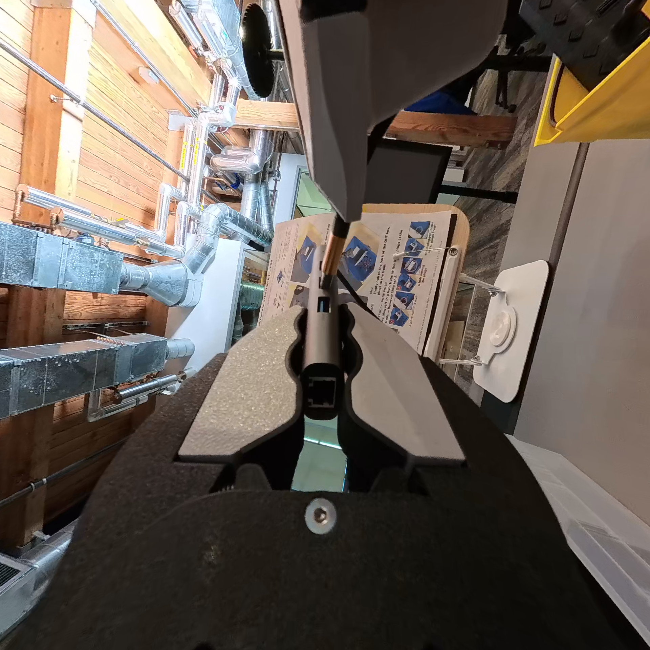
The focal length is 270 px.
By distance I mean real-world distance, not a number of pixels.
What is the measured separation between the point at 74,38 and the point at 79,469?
136.86 inches

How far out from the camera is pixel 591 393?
28.5 centimetres

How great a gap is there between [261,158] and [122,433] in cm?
350.2

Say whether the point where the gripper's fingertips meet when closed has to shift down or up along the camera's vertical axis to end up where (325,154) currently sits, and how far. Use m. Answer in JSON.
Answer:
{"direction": "up", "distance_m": 0.045}

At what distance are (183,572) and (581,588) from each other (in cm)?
6.4

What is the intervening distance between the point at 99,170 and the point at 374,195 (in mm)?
2697

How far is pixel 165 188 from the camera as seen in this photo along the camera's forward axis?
2.589 m

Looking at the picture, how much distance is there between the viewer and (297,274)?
57.7cm

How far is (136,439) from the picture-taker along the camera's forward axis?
0.065m

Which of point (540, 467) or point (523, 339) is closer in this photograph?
point (540, 467)

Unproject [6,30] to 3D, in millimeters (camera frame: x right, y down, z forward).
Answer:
(-1956, -1808, 1675)

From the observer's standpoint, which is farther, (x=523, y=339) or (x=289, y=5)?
(x=523, y=339)

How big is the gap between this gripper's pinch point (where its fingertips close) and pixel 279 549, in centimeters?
10.9

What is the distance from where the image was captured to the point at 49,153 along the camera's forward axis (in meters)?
1.822

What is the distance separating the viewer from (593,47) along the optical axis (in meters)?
0.255

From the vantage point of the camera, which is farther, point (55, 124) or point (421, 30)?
point (55, 124)

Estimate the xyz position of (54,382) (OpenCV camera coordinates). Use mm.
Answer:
(-1652, 348, 1664)

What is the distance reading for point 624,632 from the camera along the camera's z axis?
207mm

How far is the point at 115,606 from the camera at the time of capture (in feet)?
0.128

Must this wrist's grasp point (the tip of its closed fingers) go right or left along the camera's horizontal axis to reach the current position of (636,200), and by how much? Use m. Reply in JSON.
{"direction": "right", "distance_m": 0.320}

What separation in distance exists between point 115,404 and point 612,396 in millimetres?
2767

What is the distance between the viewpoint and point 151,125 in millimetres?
2756

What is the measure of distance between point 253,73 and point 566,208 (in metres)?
1.998

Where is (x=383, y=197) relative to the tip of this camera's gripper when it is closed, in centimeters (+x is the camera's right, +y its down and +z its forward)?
(20.4, -43.3, 80.1)

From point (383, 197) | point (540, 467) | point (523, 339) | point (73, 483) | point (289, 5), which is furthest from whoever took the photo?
point (73, 483)

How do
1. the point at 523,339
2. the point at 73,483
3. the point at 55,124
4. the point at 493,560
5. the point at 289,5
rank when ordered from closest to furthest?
the point at 493,560 → the point at 289,5 → the point at 523,339 → the point at 55,124 → the point at 73,483

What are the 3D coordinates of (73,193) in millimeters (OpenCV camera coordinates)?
(-1784, -931, 1936)
